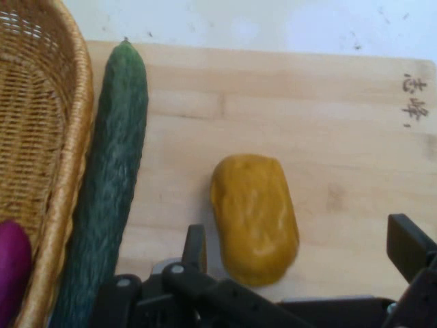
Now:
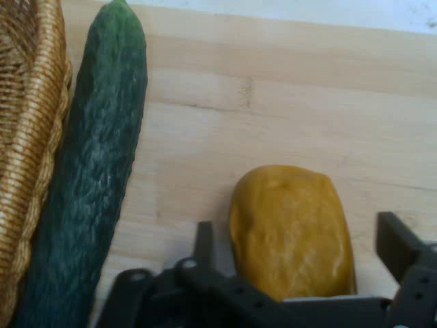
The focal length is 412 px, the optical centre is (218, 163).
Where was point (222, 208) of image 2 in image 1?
[206, 188]
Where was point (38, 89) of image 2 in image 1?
[79, 109]
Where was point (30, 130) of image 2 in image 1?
[75, 136]
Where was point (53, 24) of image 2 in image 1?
[86, 64]
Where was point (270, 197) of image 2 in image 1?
[237, 175]
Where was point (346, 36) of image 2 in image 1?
[292, 60]
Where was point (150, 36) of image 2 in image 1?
[148, 66]
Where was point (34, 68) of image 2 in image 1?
[76, 95]
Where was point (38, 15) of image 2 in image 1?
[75, 59]
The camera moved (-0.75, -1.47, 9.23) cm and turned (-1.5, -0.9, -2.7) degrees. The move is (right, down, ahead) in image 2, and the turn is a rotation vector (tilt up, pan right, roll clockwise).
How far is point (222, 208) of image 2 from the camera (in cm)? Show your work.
In image 1: (206, 188)
Lens distortion: small
Without the rotation = (206, 188) rotated by (1.5, 0.9, 2.7) degrees = (212, 177)
Disparity in y = 177 − 208 = -31 px
Pixels from centre = 177 − 163 = 14 px
Depth = (focal length × move down − pixels from centre × move ahead) ÷ disparity = (412 × (-1.47) − 14 × 9.23) ÷ (-31) = (-605.64 − 129.22) ÷ (-31) = -734.86 ÷ (-31) = 23.7 cm
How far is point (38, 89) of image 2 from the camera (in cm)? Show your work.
In image 1: (79, 109)
Lens distortion: small
Without the rotation = (79, 109) rotated by (1.5, 0.9, 2.7) degrees = (89, 92)
Disparity in x = 89 − 38 = 51 px
Pixels from centre = 89 − 218 = -129 px
Depth = (focal length × move right − pixels from centre × move ahead) ÷ disparity = (412 × (-0.75) − (-129) × 9.23) ÷ 51 = (-309 − (-1190.67)) ÷ 51 = 881.67 ÷ 51 = 17.3 cm
